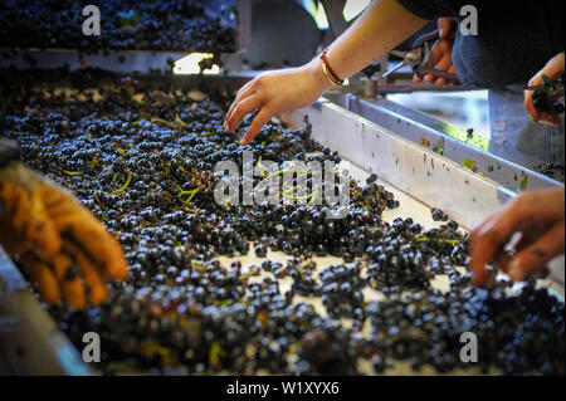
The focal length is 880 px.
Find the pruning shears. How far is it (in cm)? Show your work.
Location: (421, 58)
Opposite edges: (391, 50), (459, 82)
Apparent size = √((459 − 391)² + (82 − 50)²) = 75 px
Real size ≈ 16.0 cm
Depth = focal length × real size ÷ apparent size = 880 × 16.0 ÷ 75 = 187.7 cm
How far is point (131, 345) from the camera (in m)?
1.036
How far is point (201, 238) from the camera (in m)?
1.346
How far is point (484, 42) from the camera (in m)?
1.550
